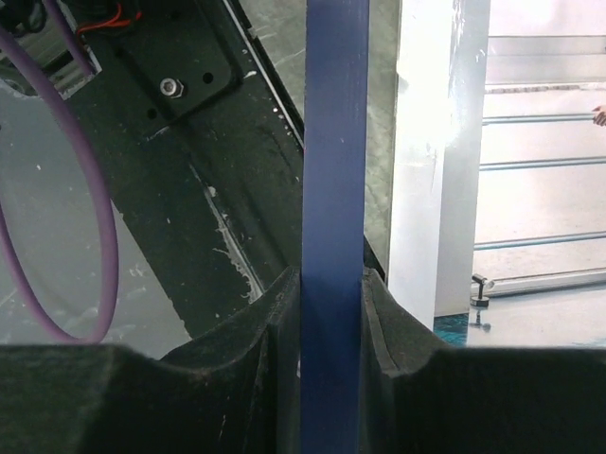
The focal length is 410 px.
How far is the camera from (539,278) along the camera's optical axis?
21.0 centimetres

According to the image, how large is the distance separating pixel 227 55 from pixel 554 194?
196 millimetres

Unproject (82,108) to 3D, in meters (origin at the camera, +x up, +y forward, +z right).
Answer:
(0.073, 0.264, -0.133)

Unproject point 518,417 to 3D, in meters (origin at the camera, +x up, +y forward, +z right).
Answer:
(-0.014, 0.029, 0.016)

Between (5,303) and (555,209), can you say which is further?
(5,303)

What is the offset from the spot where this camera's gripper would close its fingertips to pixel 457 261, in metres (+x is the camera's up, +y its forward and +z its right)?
(-0.001, 0.071, 0.075)

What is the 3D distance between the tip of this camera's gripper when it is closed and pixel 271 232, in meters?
0.103

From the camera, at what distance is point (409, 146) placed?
220 mm

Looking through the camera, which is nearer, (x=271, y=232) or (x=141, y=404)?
(x=141, y=404)

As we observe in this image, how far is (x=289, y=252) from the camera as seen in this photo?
24.5cm

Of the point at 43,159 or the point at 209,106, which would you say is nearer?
the point at 209,106

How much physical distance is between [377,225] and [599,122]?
128 millimetres

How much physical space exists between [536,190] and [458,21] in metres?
0.099

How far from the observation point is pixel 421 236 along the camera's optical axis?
0.224m

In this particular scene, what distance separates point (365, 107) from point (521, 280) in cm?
14.6

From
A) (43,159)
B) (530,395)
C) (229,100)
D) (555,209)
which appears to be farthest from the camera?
(43,159)

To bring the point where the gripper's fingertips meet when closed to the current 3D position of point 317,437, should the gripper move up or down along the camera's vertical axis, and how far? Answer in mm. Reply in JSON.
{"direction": "down", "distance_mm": 49}

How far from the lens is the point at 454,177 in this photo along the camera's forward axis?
0.216 meters

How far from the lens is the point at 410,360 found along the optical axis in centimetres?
6.9

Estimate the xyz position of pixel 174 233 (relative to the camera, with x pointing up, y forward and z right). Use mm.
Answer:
(-4, 259, -77)

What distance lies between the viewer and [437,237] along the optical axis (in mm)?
222

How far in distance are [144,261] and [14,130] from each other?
119 mm

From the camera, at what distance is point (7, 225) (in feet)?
0.947

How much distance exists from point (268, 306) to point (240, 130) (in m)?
0.162

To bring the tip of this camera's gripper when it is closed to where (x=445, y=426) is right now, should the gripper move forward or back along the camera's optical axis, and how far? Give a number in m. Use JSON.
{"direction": "back", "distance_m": 0.111}

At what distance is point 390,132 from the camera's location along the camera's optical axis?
225 mm

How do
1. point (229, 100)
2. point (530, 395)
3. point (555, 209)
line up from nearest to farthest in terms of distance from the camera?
point (530, 395), point (555, 209), point (229, 100)
